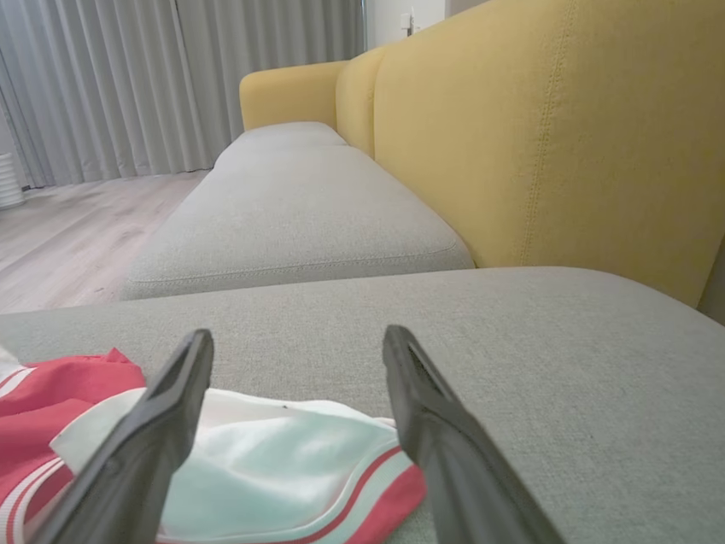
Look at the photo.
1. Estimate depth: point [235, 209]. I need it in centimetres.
76.6 cm
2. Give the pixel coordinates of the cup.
No cup in this image
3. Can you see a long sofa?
Yes
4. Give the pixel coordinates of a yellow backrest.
[564, 119]
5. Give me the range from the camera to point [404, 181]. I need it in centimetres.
116.2 cm
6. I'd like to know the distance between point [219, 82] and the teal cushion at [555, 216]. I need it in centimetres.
No teal cushion visible
